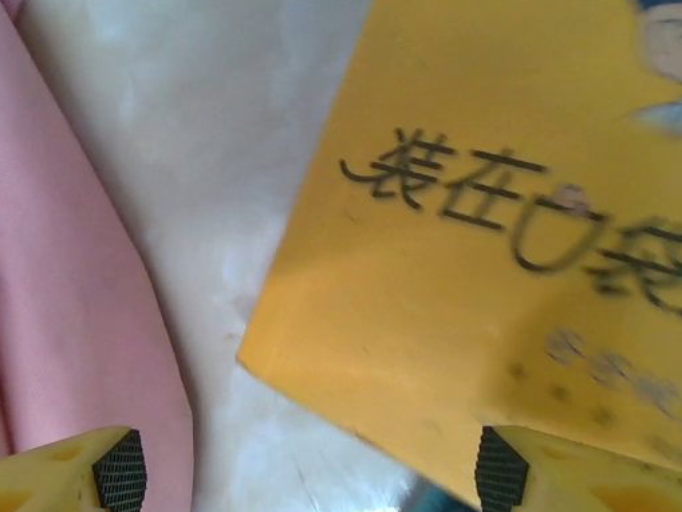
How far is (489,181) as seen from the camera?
9.8 centimetres

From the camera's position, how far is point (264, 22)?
11.7 cm

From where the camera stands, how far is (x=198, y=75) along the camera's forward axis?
12.4 centimetres

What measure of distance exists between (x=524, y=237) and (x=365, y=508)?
8.2 centimetres

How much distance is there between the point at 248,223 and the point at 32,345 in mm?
58

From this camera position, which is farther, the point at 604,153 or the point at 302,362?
the point at 302,362

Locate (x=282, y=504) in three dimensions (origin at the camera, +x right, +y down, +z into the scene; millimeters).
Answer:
(-16, 67, 142)

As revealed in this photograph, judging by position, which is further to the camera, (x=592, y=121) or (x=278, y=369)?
(x=278, y=369)

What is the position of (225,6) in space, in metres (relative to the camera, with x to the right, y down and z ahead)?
(-0.027, -0.058, 0.119)

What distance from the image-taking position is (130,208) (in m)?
0.138

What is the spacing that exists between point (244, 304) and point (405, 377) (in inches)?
1.81

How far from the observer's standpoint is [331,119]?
0.106m

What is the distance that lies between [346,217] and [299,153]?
23 mm

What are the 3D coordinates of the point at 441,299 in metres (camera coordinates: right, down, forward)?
(0.020, 0.009, 0.105)

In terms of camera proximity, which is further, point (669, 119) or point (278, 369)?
point (278, 369)

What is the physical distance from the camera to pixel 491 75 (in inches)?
3.73

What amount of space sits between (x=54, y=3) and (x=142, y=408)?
4.22 inches

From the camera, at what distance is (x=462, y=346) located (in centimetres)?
10.5

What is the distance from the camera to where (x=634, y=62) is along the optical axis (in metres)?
0.088

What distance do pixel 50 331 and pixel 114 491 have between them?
0.179 feet

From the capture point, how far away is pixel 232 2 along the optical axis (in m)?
0.118
